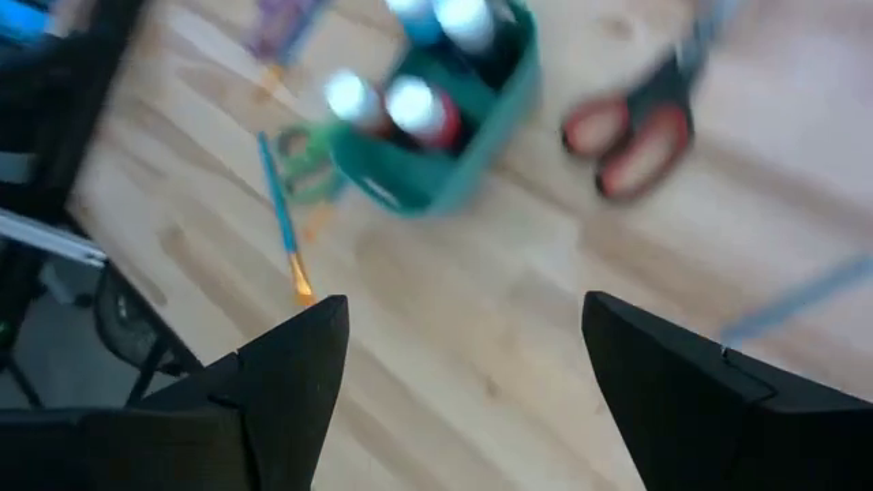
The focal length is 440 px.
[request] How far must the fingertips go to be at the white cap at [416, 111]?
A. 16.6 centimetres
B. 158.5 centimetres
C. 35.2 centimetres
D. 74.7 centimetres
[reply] A. 16.6 centimetres
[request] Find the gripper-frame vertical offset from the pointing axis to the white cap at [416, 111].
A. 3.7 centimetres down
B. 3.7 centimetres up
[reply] B. 3.7 centimetres up
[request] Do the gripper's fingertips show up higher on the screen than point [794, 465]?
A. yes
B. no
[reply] A. yes
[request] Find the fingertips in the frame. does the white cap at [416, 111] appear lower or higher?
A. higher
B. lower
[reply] A. higher
